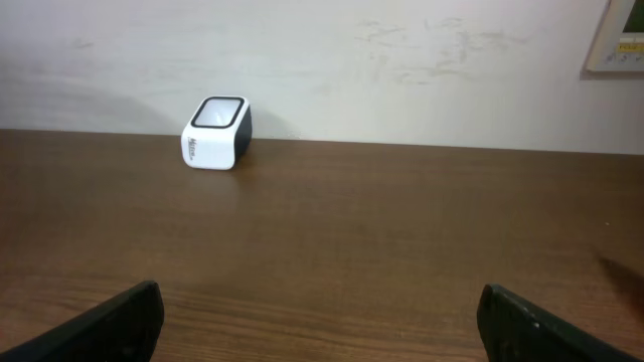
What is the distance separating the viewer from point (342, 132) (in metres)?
0.626

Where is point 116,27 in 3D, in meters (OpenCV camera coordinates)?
(-0.370, -0.278, 0.589)

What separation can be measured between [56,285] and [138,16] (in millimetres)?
471

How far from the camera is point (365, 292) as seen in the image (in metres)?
0.313

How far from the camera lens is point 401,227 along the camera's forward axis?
1.306 feet

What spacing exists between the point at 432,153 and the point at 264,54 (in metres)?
0.346

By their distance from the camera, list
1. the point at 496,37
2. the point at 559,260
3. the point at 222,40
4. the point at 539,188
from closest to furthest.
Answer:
the point at 559,260
the point at 539,188
the point at 496,37
the point at 222,40

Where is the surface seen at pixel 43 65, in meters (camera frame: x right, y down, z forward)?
(-0.550, -0.228, 0.646)

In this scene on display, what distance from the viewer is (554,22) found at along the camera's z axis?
19.22 inches

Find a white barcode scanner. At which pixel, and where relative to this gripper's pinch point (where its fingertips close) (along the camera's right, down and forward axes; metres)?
[215, 135], offset (-0.162, -0.105, 0.417)

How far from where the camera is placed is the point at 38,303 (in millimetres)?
307

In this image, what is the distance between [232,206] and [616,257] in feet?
1.478

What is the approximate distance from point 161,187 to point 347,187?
28.1cm

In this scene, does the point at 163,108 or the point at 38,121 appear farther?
the point at 38,121

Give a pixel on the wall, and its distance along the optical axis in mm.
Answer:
(332, 60), 565 mm

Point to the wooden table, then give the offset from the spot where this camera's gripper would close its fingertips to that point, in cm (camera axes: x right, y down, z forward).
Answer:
(382, 231), offset (7.7, 2.8, 29.8)

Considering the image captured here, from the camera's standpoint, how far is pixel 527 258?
0.348 metres

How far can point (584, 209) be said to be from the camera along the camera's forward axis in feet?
1.397

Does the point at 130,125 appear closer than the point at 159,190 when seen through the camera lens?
No

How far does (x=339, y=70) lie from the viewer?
57.2cm
